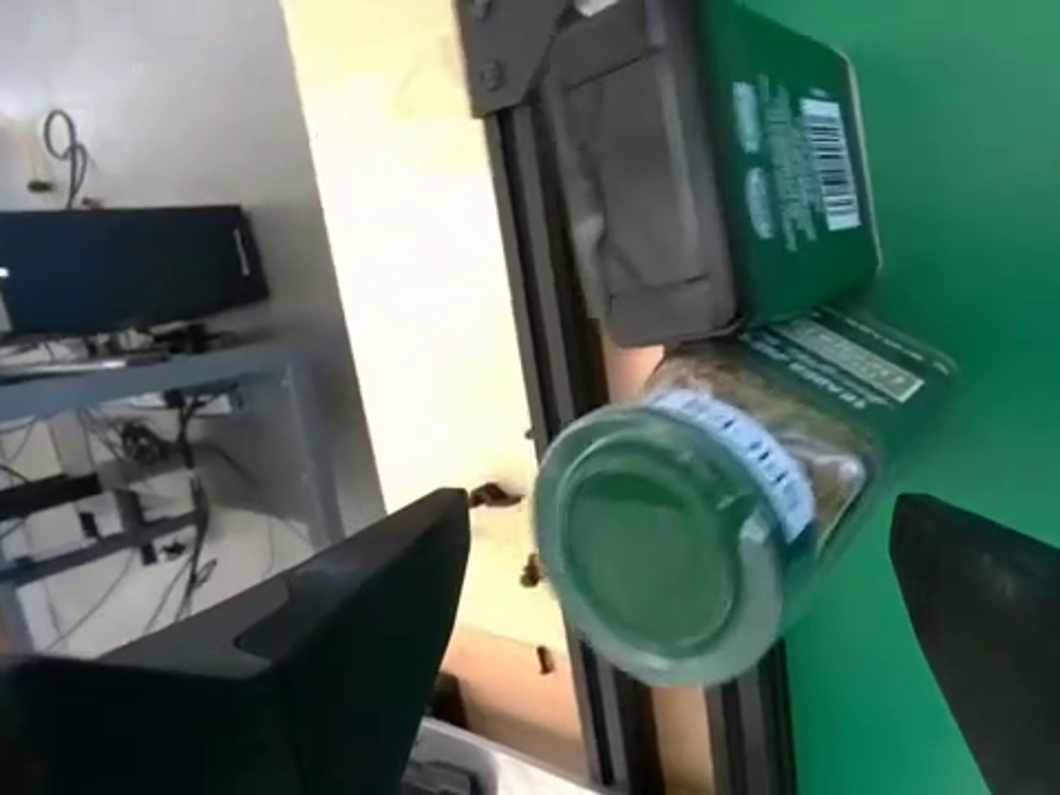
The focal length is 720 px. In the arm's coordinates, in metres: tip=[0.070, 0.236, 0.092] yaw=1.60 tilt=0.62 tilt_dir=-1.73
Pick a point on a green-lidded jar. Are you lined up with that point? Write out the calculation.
Green-lidded jar: pixel (714, 520)
Where the gripper would land if lowered straight down: (664, 530)
Offset right in the image ~ 0.011 m
Offset up in the image ~ 0.006 m
Image right, in the arm's axes = (cos(yaw), sin(yaw)) = (cos(1.60), sin(1.60)) = (-0.029, 1.000)
Image up, in the arm's axes = (-sin(yaw), cos(yaw)) = (-1.000, -0.029)
Move = offset right * image right + offset up * image up = 0.011 * (-0.029, 1.000) + 0.006 * (-1.000, -0.029) = (-0.006, 0.011) m
New position = tip + move = (0.070, 0.236) + (-0.006, 0.011) = (0.064, 0.247) m
Length of the move = sqrt((-0.006)**2 + 0.011**2) = 0.013 m
Lined up (within 0.02 m)? 0.013 < 0.02, so yes
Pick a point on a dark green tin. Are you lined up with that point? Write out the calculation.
Dark green tin: pixel (771, 144)
Where the gripper would land if lowered straight down: (664, 530)
Offset right in the image ~ -0.004 m
Offset up in the image ~ 0.060 m
Image right, in the arm's axes = (cos(yaw), sin(yaw)) = (cos(1.60), sin(1.60)) = (-0.029, 1.000)
Image up, in the arm's axes = (-sin(yaw), cos(yaw)) = (-1.000, -0.029)
Move = offset right * image right + offset up * image up = -0.004 * (-0.029, 1.000) + 0.060 * (-1.000, -0.029) = (-0.060, -0.006) m
New position = tip + move = (0.070, 0.236) + (-0.060, -0.006) = (0.010, 0.230) m
Length of the move = sqrt((-0.060)**2 + (-0.006)**2) = 0.060 m
Lined up (within 0.02 m)? 0.060 >= 0.02, so no
